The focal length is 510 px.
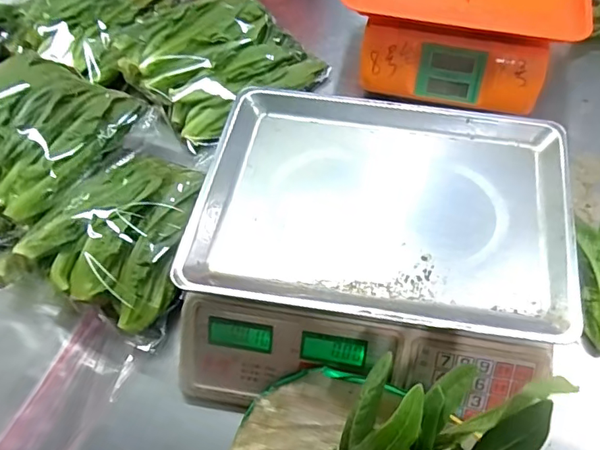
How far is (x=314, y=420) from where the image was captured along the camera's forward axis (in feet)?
1.471

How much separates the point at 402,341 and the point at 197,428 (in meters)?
0.210

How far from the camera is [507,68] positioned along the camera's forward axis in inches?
24.37

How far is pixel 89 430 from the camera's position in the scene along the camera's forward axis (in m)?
0.477

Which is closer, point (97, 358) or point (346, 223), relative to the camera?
point (346, 223)

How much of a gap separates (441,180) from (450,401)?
26.8 cm

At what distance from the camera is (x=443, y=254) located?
442mm

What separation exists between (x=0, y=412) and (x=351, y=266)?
0.357m

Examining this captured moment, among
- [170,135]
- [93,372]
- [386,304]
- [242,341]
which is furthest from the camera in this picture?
[170,135]

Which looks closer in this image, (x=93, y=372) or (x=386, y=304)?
(x=386, y=304)

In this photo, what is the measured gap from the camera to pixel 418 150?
0.512 meters

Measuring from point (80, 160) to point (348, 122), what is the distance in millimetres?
283

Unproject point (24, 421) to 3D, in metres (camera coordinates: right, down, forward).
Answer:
(-0.256, 0.185, 0.490)

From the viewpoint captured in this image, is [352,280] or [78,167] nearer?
[352,280]

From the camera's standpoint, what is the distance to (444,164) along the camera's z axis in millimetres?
500

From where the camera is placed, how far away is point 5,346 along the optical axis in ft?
1.778

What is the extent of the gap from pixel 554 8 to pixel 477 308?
0.413 metres

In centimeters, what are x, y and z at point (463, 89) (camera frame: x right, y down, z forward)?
(21.3, -17.4, 65.1)

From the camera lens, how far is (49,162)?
0.547m

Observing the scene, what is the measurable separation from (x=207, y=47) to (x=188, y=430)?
0.468 m

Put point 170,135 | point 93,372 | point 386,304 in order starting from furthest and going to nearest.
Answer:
point 170,135
point 93,372
point 386,304

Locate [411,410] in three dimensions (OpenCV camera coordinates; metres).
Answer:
(0.060, 0.099, 0.258)

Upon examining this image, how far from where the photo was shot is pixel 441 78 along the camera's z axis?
654 mm
